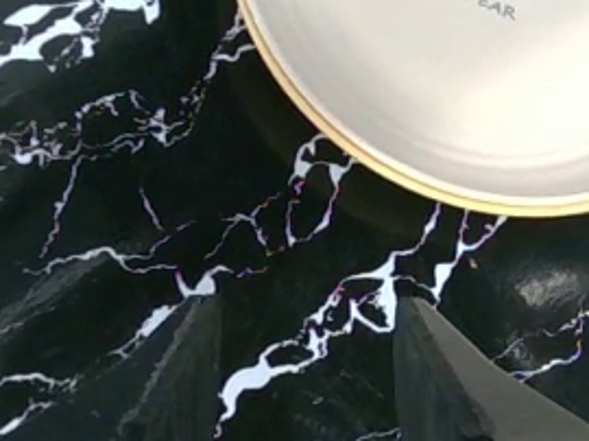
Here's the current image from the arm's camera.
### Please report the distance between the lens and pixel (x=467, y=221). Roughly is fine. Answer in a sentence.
It's roughly 30 centimetres from the lens.

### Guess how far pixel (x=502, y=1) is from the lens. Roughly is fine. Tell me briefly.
32 centimetres.

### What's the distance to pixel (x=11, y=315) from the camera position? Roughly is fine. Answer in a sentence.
I'd say 28 centimetres.

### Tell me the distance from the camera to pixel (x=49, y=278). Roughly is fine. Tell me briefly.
Roughly 28 centimetres from the viewpoint.

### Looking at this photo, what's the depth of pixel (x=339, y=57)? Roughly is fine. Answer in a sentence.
That's 29 centimetres.

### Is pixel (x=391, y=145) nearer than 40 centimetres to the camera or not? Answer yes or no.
Yes.

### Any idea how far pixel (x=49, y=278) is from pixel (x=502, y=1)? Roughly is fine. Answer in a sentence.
It's about 19 centimetres.

